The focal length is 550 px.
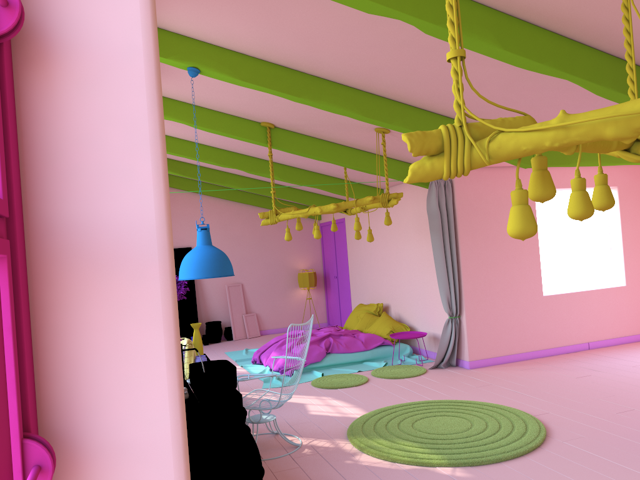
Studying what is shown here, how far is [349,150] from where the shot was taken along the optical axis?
7.89 meters

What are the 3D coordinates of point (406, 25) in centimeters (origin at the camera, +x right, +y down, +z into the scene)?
(68, -172, 433)

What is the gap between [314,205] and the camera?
709 centimetres

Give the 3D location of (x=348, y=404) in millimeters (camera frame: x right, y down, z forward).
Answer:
(342, 1905, 6670)

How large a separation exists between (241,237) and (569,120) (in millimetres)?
11657

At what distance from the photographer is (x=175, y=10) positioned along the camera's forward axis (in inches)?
186

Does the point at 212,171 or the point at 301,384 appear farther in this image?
the point at 212,171

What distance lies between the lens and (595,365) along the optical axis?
766cm

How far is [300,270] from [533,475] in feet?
31.4

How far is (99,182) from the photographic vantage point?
2.64 feet

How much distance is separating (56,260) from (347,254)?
11.4 metres

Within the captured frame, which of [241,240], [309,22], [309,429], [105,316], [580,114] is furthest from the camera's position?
[241,240]

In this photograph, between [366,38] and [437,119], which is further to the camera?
[437,119]

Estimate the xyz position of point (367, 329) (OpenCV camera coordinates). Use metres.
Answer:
(0.84, 1.48, 9.86)

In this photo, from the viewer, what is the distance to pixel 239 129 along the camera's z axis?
24.2 ft

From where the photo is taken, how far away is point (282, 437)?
210 inches

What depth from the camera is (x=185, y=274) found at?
5.05m

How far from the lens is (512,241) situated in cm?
835

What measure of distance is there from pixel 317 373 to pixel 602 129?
7.07m

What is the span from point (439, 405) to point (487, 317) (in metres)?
2.39

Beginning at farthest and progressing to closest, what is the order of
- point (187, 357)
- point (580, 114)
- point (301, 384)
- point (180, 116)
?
point (301, 384) > point (180, 116) > point (187, 357) > point (580, 114)

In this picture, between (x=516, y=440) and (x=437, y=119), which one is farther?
(x=437, y=119)

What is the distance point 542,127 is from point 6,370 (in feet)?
5.37
